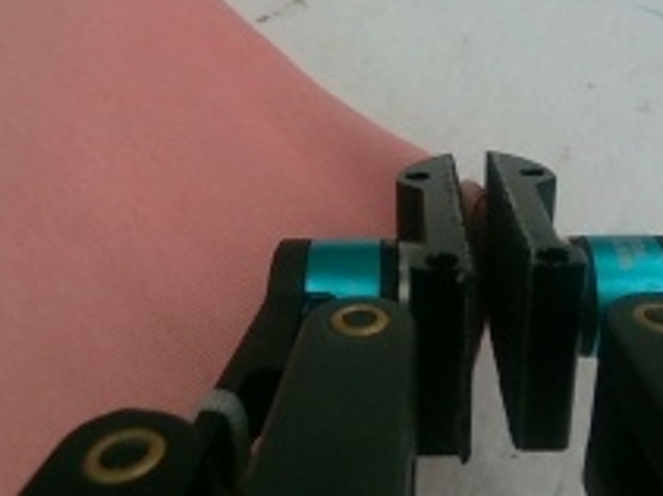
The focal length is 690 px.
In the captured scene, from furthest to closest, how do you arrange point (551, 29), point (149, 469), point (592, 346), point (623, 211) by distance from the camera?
point (551, 29) → point (623, 211) → point (592, 346) → point (149, 469)

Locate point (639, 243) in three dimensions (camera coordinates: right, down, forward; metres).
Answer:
(0.038, -0.001, 0.080)

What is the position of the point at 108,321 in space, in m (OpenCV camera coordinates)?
(-0.033, 0.011, 0.106)

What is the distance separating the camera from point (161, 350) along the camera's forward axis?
104mm

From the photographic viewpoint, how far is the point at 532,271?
0.076 metres

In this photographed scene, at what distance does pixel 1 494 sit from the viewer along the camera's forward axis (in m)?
0.112

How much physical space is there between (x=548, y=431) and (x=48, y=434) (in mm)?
69

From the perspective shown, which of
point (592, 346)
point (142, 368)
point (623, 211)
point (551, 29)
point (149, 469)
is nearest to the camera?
point (149, 469)

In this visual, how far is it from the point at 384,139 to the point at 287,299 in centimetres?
5.5

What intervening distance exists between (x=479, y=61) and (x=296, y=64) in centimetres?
4.0

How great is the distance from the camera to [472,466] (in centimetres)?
11.0

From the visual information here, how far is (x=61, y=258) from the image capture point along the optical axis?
0.366ft

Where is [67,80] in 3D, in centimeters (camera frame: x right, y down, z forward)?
(-5.0, -3.3, 13.6)

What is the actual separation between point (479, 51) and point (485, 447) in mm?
86

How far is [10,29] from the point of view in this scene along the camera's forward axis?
0.147 meters

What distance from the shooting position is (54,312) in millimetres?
107

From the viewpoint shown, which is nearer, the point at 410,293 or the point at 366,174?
the point at 410,293

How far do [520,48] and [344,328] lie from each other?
102 millimetres

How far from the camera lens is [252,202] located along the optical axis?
0.117 metres

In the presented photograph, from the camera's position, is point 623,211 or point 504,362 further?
point 623,211

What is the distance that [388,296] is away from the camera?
8.3 centimetres

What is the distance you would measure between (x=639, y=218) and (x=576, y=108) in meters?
0.028
